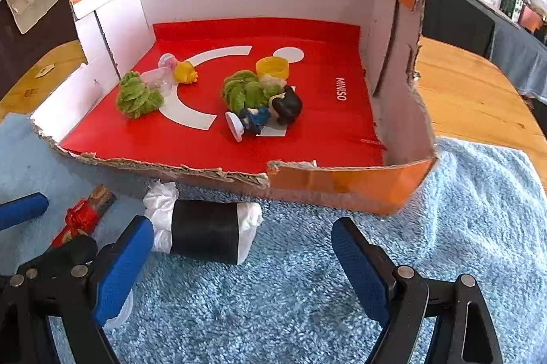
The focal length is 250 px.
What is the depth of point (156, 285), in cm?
11.5
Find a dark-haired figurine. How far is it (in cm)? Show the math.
Location: (283, 106)
Endpoints: (230, 131), (300, 99)
Size in pixels = sqrt((300 - 230)**2 + (131 - 99)**2) = 77 px
Real size ~ 5.1 cm
Depth = focal length * real size / size in pixels = 250 * 5.1 / 77 = 16.6 cm
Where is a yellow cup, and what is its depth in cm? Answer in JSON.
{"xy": [275, 67], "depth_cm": 21.3}
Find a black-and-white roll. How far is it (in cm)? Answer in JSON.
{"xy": [201, 230], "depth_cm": 11.6}
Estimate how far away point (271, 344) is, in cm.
9.1
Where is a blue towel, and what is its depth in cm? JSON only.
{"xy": [273, 335], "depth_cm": 9.4}
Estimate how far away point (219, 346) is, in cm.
9.2
